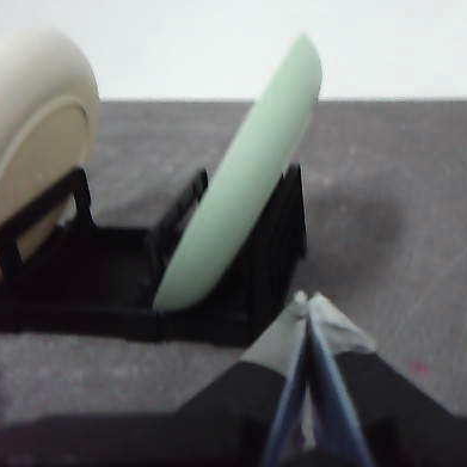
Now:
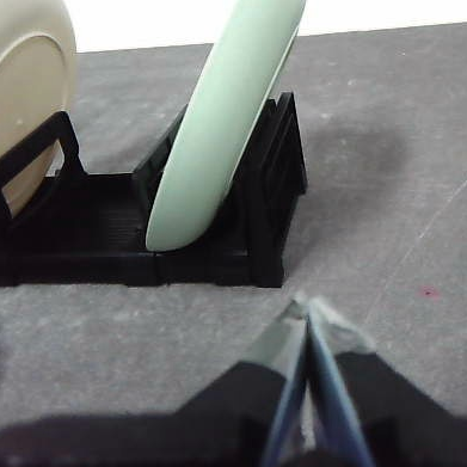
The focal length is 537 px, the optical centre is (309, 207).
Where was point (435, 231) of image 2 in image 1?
[427, 305]
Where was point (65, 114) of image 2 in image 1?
[82, 170]
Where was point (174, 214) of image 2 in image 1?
[185, 278]
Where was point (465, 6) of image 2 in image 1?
[463, 85]
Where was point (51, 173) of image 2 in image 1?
[61, 223]
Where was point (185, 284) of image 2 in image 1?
[184, 343]
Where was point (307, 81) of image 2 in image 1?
[311, 146]
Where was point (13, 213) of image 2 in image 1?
[23, 261]
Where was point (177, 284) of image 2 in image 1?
[176, 343]
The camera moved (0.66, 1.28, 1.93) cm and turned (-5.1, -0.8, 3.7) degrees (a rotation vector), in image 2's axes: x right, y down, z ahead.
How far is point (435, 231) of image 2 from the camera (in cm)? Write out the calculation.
In image 1: (427, 305)
Lens distortion: small
Without the rotation = (427, 305) rotated by (5.1, 0.8, -3.7) degrees = (438, 249)
Parallax in y = 249 - 231 = 18 px
Pixels from centre = 249 - 207 = 42 px
Depth = (focal length · move down - pixels from centre · move ahead) / parallax = (537 · 1.28 - 42 · 1.93) / 18 = (687.36 - 81.06) / 18 = 606.3 / 18 = 33.7 cm
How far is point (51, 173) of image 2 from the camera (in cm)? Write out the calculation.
In image 1: (61, 223)
Lens distortion: small
Without the rotation = (61, 223) rotated by (5.1, 0.8, -3.7) degrees = (70, 191)
Parallax in x = 70 - 51 = 19 px
Pixels from centre = 70 - 309 = -239 px
Depth = (focal length · move right - pixels from centre · move ahead) / parallax = (537 · 0.66 - (-239) · 1.93) / 19 = (354.42 - (-461.27)) / 19 = 815.69 / 19 = 42.9 cm
